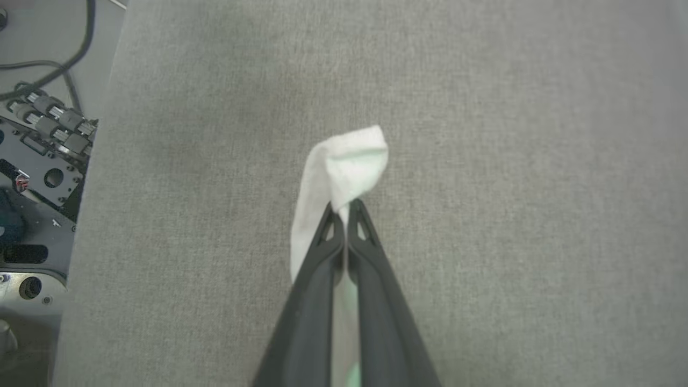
1. What distance is the grey cushion at 511,161 from the camera at? Round it.
Estimated at 0.15 metres.
2. Depth reading at point 306,26? Round it.
About 0.16 metres from the camera.
3. please estimate depth for point 427,234
Round it.
It's 0.14 metres away.
